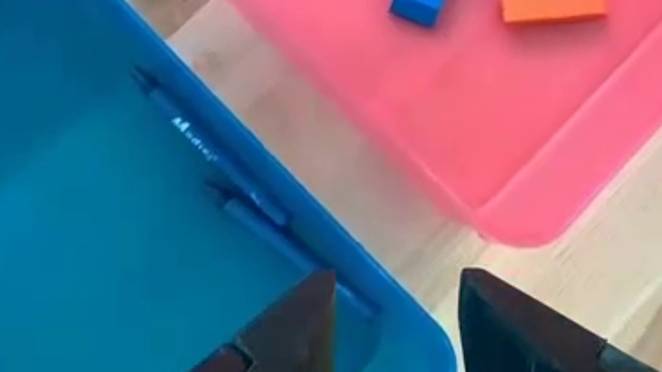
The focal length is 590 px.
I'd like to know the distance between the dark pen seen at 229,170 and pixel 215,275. 4.3 centimeters
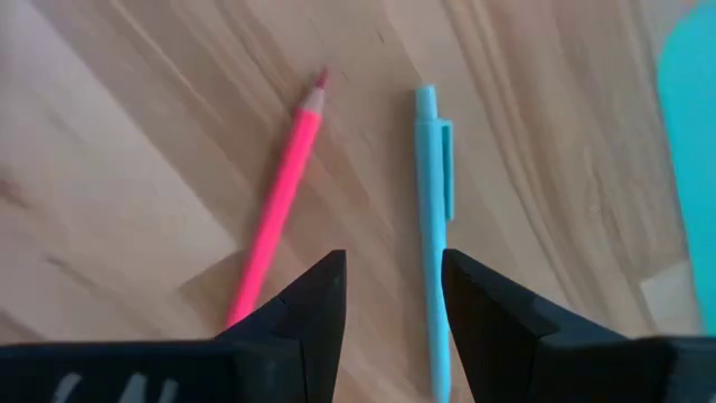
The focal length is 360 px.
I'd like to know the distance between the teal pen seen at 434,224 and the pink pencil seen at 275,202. 6.0 centimeters
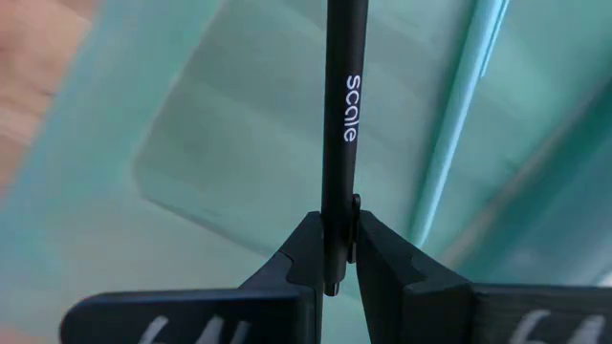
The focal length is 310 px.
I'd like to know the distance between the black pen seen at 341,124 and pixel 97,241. 13.3 centimeters
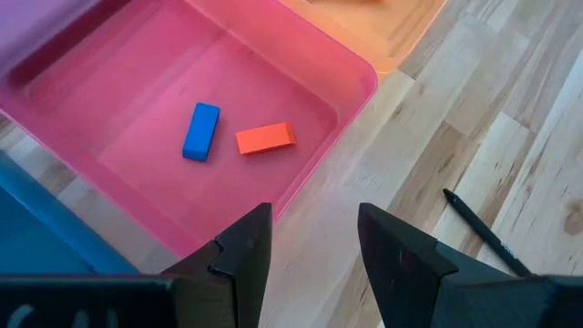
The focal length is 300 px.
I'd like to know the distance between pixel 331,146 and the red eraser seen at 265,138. 5.8 centimeters
